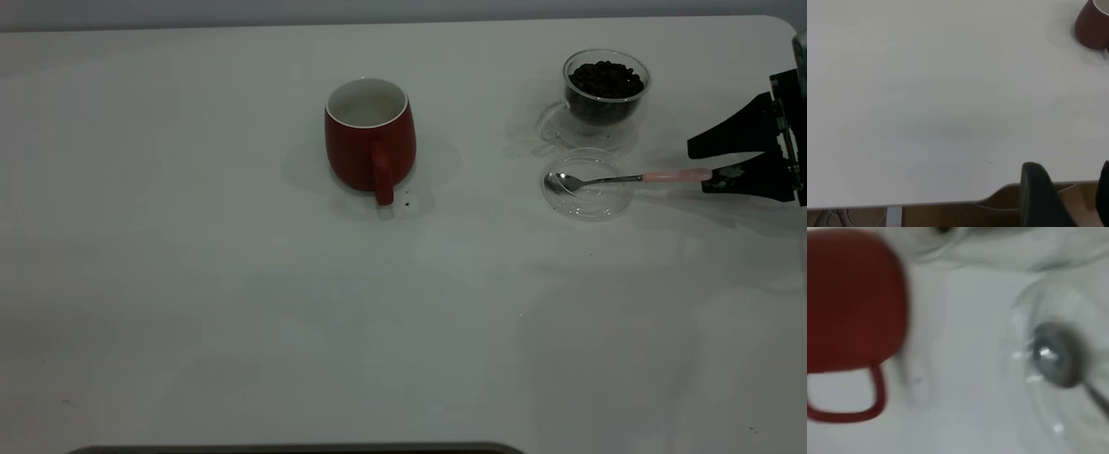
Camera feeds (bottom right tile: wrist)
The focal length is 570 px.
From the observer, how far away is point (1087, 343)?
0.720 ft

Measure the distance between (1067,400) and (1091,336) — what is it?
0.110 feet

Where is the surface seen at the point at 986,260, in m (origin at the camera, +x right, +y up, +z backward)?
(0.014, 0.039, -0.279)

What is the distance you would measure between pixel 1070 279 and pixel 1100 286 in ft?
0.055

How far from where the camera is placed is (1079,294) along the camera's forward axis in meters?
0.221

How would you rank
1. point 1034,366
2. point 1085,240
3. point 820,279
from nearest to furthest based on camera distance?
point 1085,240 < point 1034,366 < point 820,279

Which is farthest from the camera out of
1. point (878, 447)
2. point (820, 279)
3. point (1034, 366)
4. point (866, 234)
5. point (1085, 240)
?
point (878, 447)

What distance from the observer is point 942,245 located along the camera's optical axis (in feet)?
0.500

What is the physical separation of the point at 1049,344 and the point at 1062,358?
0.010 m

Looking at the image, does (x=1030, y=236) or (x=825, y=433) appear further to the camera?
(x=825, y=433)

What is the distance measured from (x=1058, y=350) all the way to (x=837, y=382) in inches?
14.00

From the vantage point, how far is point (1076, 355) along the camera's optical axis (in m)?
0.218

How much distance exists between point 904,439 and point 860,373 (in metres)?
0.092

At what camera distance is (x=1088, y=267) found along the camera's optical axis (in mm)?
215

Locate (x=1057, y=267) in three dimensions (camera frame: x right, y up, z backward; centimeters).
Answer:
(4.0, 2.9, -23.1)

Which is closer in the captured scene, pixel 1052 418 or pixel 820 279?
pixel 1052 418

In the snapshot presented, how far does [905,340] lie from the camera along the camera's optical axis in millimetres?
384

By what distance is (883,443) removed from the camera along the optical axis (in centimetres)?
45.6

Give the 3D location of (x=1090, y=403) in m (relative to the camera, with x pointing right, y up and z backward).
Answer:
(0.053, -0.025, -0.224)

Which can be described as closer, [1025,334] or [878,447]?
[1025,334]

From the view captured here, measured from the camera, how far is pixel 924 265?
1.123 ft

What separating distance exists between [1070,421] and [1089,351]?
3.6cm

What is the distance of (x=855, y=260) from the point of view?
0.354 metres
